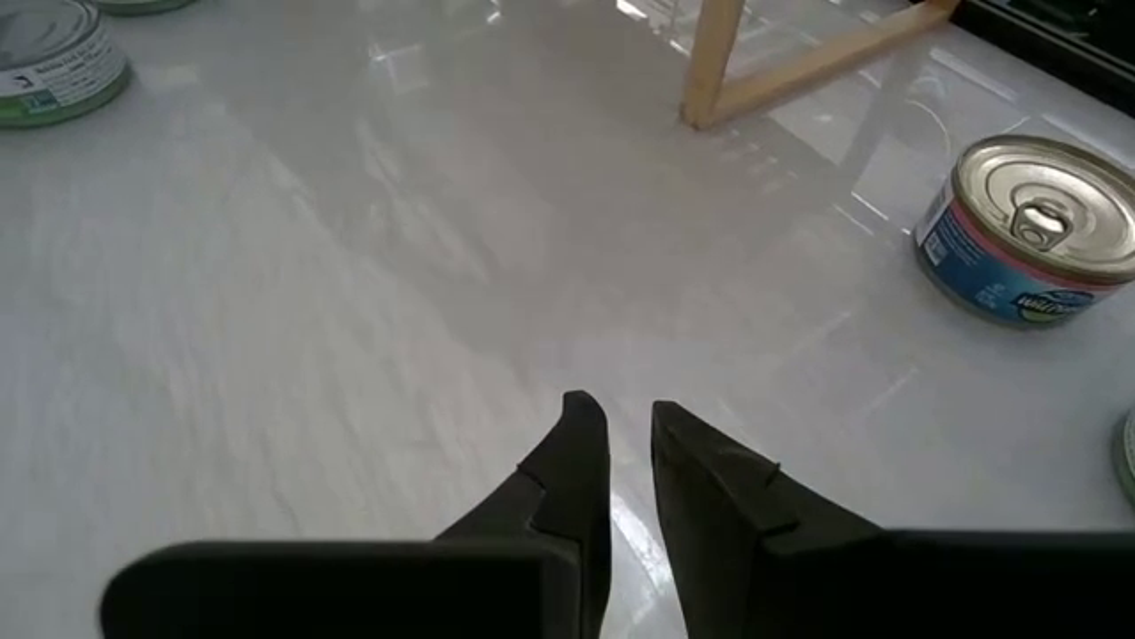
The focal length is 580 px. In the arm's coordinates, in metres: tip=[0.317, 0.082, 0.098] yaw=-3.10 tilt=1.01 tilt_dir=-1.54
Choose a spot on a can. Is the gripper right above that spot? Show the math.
Can: at (1025, 228)
Spot straight below the gripper: (600, 566)
Offset right in the picture ≈ 0.178 m
Offset up in the picture ≈ 0.124 m
Picture right, in the arm's axes = (cos(yaw), sin(yaw)) = (cos(-3.10), sin(-3.10)) = (-0.999, -0.042)
Picture up, in the arm's axes = (-sin(yaw), cos(yaw)) = (0.042, -0.999)
Move = offset right × picture right + offset up × picture up = 0.178 × (-0.999, -0.042) + 0.124 × (0.042, -0.999) = (-0.173, -0.131) m
Goal = tip + move = (0.317, 0.082) + (-0.173, -0.131) = (0.144, -0.049) m
Length of the move = √((-0.173)² + (-0.131)²) = 0.217 m
Lined up (within 0.02 m)? 0.217 ≥ 0.02, so no
